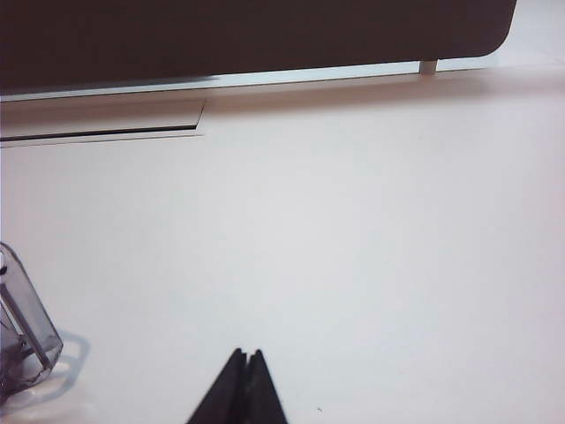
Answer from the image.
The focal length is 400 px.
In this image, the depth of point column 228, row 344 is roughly 24.1 centimeters.
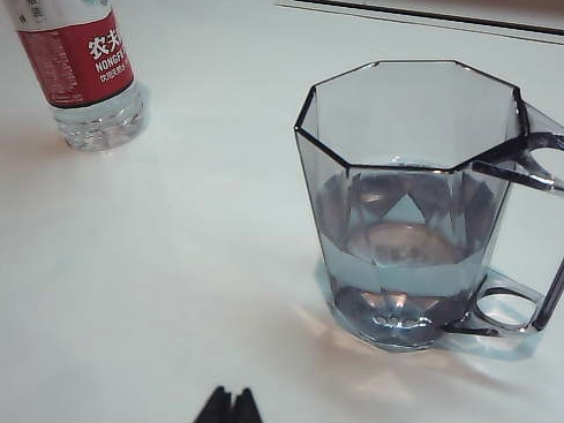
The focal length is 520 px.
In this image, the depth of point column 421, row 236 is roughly 17.8 centimeters.
